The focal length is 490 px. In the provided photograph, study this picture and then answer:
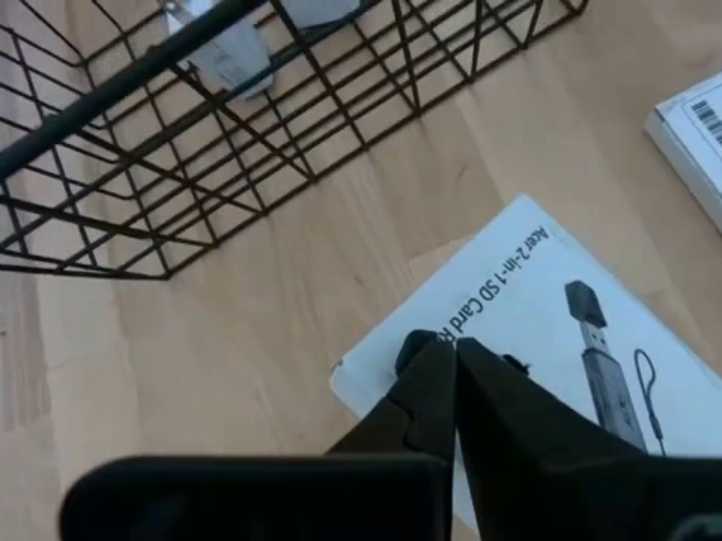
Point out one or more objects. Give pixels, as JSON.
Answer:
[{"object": "flat white packet", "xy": [552, 331]}]

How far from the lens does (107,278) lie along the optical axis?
23.5 centimetres

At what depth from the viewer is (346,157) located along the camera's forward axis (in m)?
0.229

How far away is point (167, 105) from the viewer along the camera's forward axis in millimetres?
273

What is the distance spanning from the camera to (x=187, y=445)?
0.219 m

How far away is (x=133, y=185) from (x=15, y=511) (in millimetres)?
162

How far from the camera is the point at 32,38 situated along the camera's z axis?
1.046ft

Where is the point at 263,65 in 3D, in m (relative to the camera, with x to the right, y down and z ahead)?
(-0.047, -0.101, 0.244)

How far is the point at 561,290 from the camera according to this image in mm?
119

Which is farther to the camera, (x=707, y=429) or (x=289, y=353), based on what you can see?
(x=289, y=353)

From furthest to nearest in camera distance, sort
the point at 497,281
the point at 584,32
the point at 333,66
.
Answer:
the point at 333,66 → the point at 584,32 → the point at 497,281

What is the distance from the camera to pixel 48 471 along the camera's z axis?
236mm

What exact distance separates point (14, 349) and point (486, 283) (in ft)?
0.831

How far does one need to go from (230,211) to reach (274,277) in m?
0.043

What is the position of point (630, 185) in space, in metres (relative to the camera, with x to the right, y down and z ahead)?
(0.110, -0.035, 0.189)

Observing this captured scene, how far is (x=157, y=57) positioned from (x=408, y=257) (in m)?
0.126

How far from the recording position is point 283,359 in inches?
8.46
